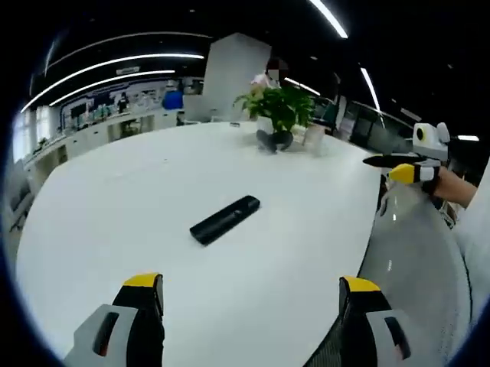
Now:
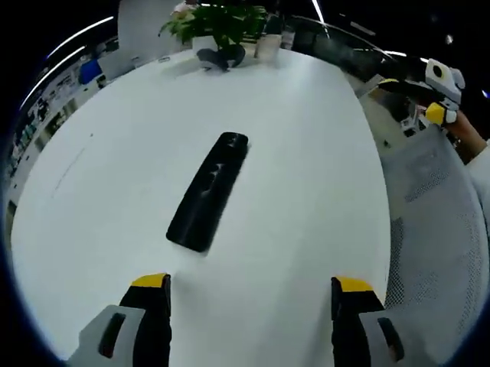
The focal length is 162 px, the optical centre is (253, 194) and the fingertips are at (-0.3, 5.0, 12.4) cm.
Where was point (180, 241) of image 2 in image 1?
[197, 235]
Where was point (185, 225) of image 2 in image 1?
[205, 228]
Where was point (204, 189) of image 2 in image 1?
[223, 217]
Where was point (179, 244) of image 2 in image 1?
[195, 237]
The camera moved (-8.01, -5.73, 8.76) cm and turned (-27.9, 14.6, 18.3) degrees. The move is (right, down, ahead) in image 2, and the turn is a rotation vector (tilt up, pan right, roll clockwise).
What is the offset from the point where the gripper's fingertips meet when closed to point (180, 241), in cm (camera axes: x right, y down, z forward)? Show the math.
In image 1: (197, 235)
Lens distortion: small
Without the rotation = (197, 235) rotated by (27.9, -14.6, -18.3) degrees = (153, 180)
Shift in y = 180 - 241 = -61 px
Pixels from centre = 180 - 194 = -14 px
Depth = (focal length * move down - pixels from centre * move ahead) / shift = (162 * (-5.73) - (-14) * 8.76) / (-61) = (-928.26 - (-122.64)) / (-61) = -805.62 / (-61) = 13.2 cm
Right of the camera: about -6.6 cm
Down from the camera: about 4.2 cm
From the fingertips = (right, down, depth) - fingertips = (-6.6, 4.2, 13.2) - (-0.3, 5.0, 12.4) = (-6.3, -0.8, 0.8) cm
Between the fingers? no
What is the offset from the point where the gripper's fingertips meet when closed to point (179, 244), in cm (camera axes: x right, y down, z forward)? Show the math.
In image 1: (195, 237)
Lens distortion: significant, but it mostly cancels in the depth
Without the rotation = (195, 237) rotated by (27.9, -14.6, -18.3) degrees = (152, 183)
Shift in y = 183 - 244 = -61 px
Pixels from centre = 183 - 194 = -11 px
Depth = (focal length * move down - pixels from centre * move ahead) / shift = (162 * (-5.73) - (-11) * 8.76) / (-61) = (-928.26 - (-96.36)) / (-61) = -831.9 / (-61) = 13.6 cm
Right of the camera: about -6.9 cm
Down from the camera: about 4.6 cm
From the fingertips = (right, down, depth) - fingertips = (-6.9, 4.6, 13.6) - (-0.3, 5.0, 12.4) = (-6.6, -0.4, 1.2) cm
Between the fingers? no
